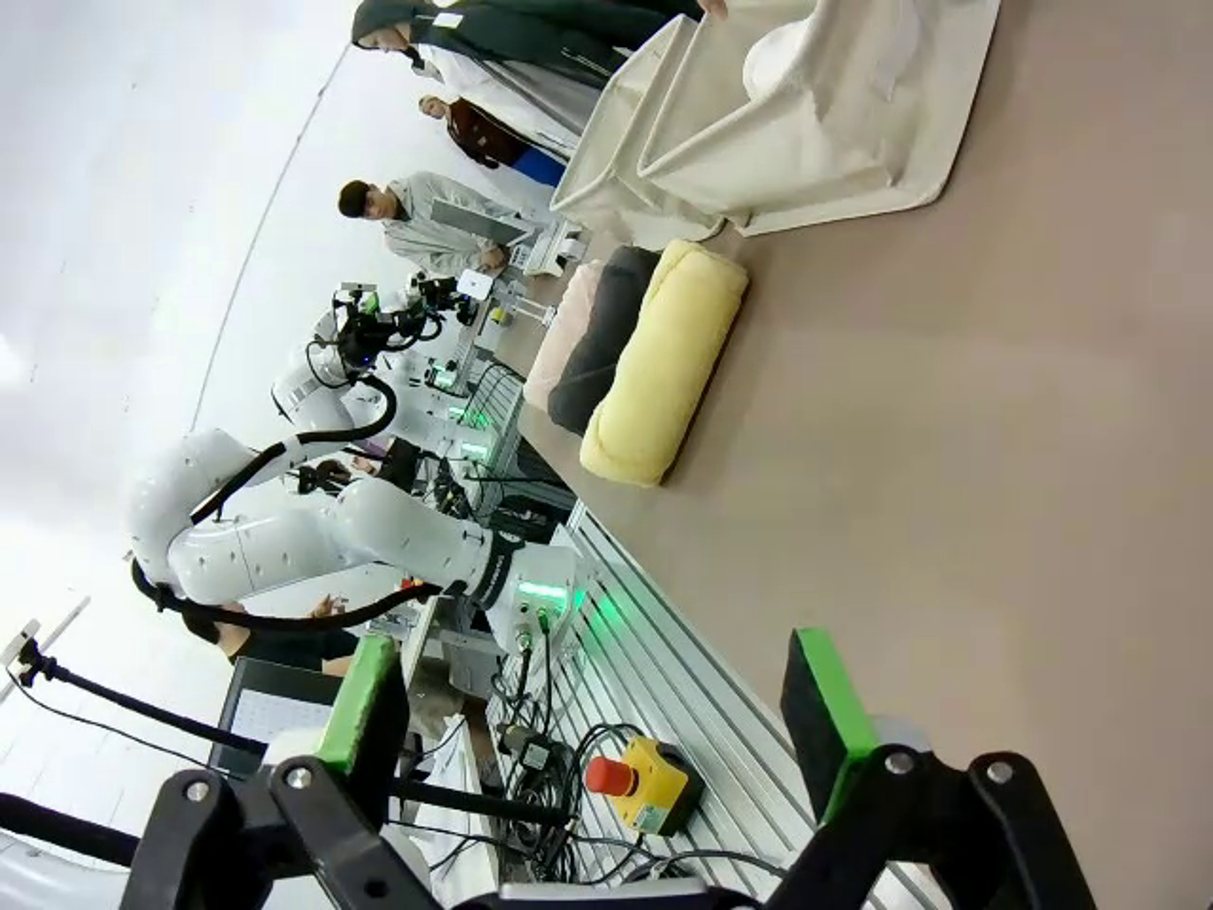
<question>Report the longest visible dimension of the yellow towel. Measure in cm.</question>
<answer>20.7</answer>
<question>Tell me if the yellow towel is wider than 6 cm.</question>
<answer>yes</answer>
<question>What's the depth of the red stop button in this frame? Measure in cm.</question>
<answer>62.1</answer>
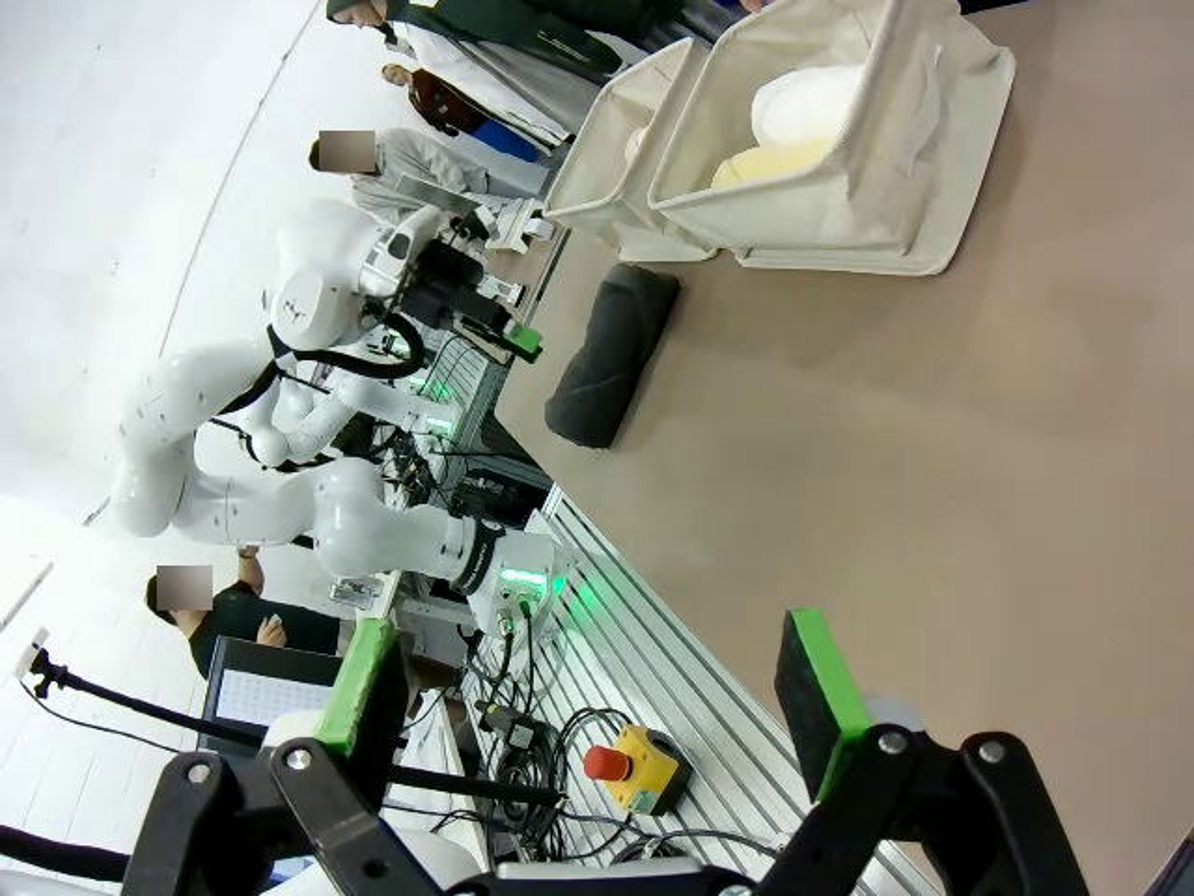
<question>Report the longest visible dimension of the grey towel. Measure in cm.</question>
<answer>20.7</answer>
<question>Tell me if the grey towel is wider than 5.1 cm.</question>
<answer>yes</answer>
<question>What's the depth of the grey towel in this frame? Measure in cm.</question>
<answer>72.9</answer>
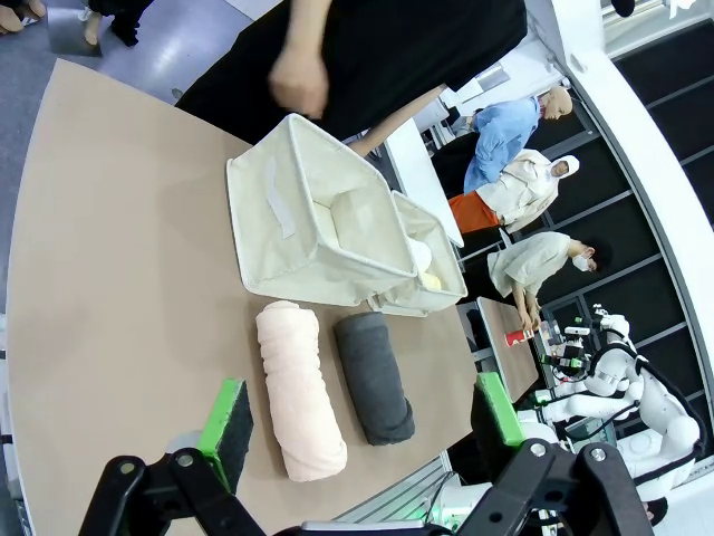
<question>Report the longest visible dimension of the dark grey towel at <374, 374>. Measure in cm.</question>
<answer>20.1</answer>
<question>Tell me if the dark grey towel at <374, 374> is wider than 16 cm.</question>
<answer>no</answer>
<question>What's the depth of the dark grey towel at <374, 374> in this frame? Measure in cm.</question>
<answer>58.4</answer>
